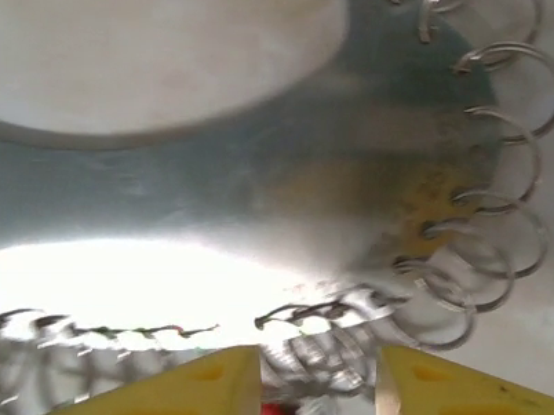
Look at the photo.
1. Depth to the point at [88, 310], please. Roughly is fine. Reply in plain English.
The point at [88, 310] is at a depth of 14 centimeters.
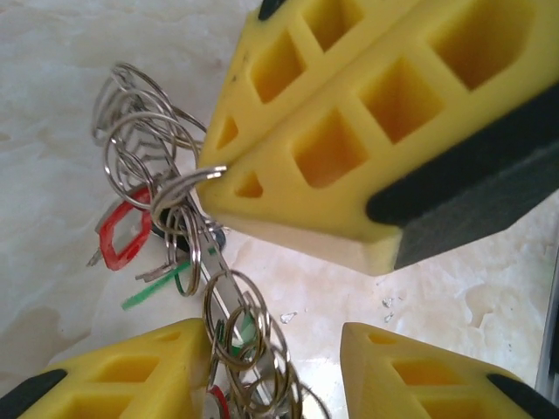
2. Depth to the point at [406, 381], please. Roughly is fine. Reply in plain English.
The point at [406, 381] is at a depth of 7 centimeters.
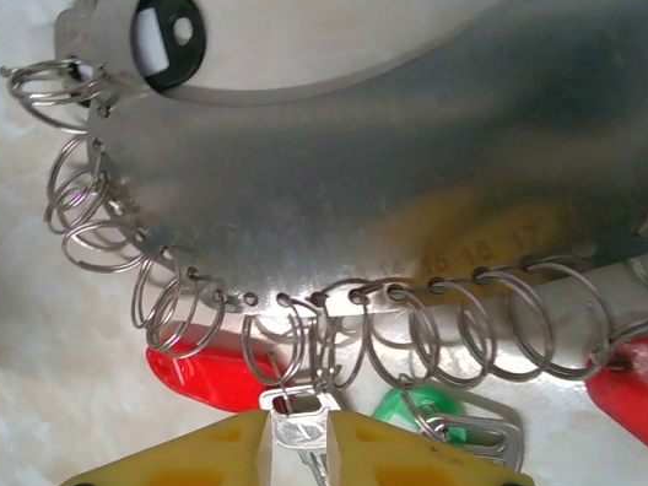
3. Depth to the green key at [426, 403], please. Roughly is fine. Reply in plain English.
The green key at [426, 403] is at a depth of 12 centimeters.
